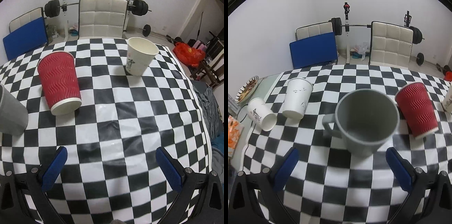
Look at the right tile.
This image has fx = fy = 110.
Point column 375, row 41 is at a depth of 74.2 cm.
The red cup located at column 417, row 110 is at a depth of 16.5 cm.
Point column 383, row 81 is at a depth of 29.8 cm.
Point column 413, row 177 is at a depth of 5.7 cm.
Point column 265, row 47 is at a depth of 49.5 cm.
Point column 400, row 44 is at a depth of 69.0 cm.
